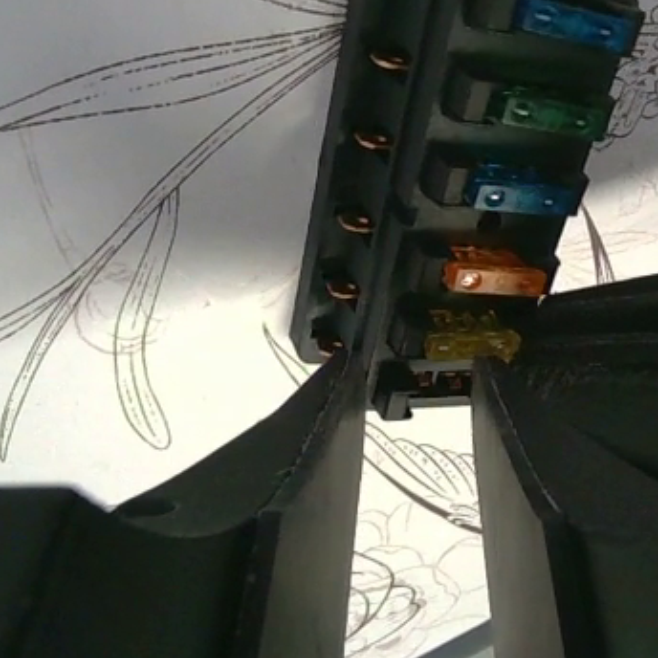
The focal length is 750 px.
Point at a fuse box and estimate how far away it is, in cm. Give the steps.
Pixel: (463, 142)
Endpoints: (329, 107), (585, 193)
Apparent span = √((585 - 329)² + (193 - 107)²) = 270 px
Real span ≈ 5.1 cm
Depth = focal length · real span / apparent span = 750 · 5.1 / 270 = 14.2 cm
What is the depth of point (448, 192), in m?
0.130
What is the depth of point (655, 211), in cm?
19.2
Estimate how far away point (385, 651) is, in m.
0.253
